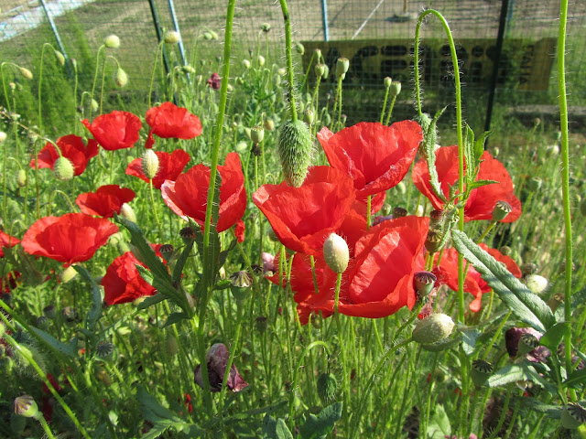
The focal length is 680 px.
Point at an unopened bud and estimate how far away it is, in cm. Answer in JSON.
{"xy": [433, 328], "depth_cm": 26.4}
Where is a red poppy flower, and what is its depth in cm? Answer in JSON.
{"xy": [366, 273], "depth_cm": 26.9}
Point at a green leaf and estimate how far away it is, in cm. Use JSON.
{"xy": [505, 284], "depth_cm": 27.2}
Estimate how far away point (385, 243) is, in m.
0.27
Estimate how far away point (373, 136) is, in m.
0.31
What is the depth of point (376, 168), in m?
0.31
